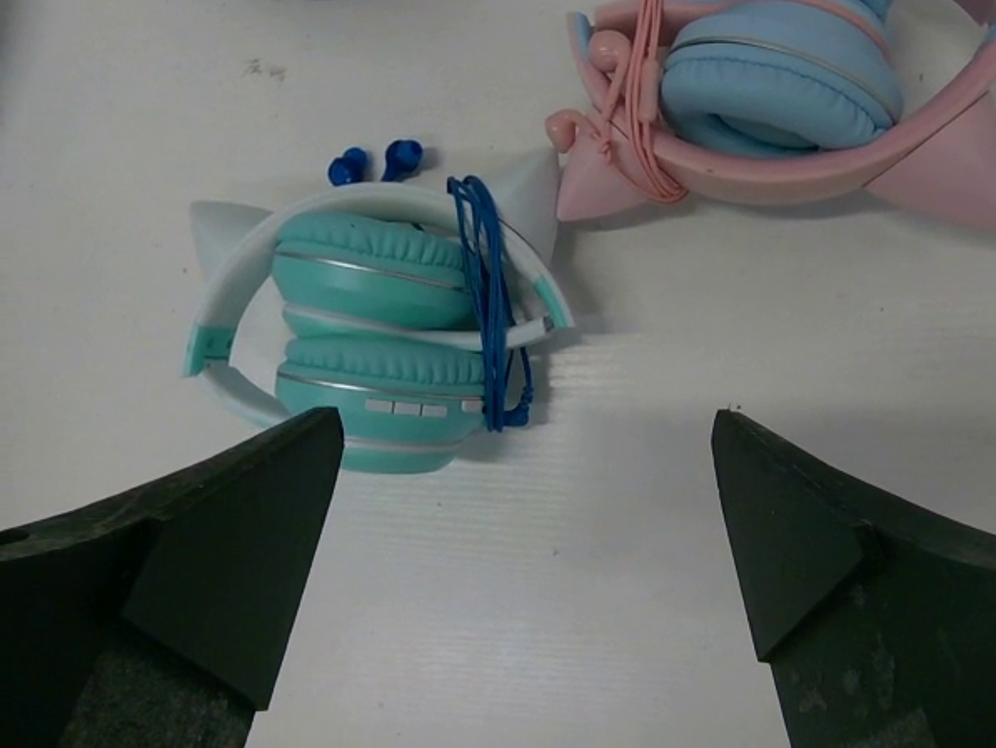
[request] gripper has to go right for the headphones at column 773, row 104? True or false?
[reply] true
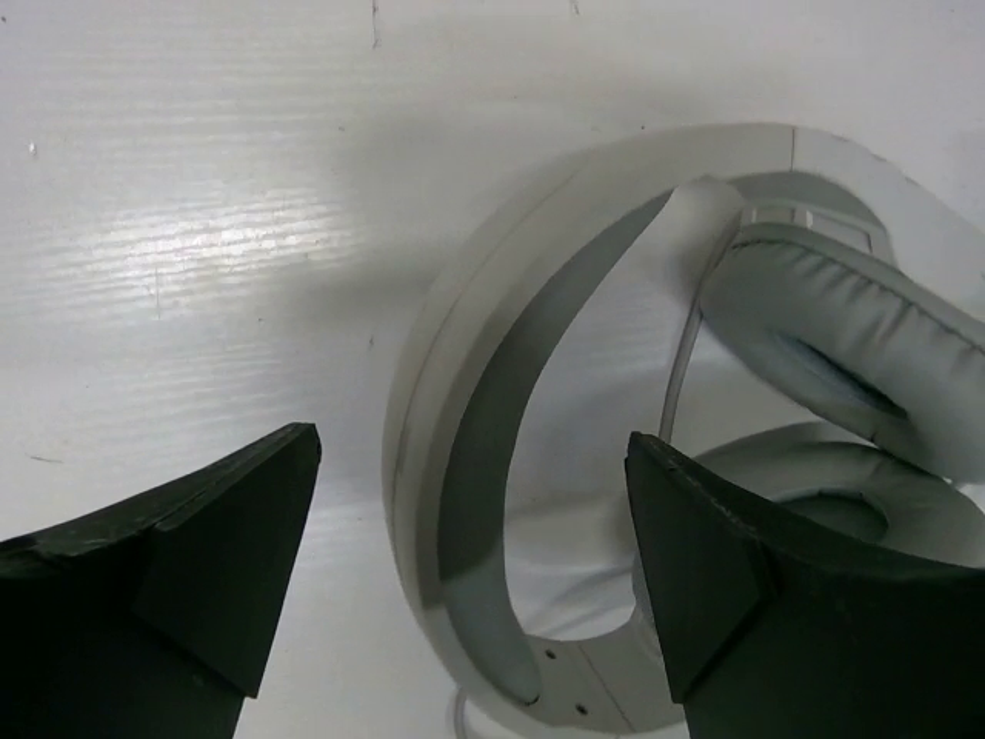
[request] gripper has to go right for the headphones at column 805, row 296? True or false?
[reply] true
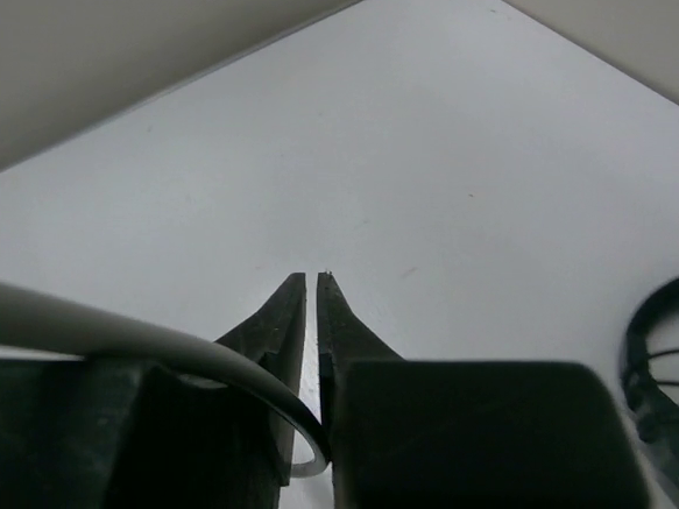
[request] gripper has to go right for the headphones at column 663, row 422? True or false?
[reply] true
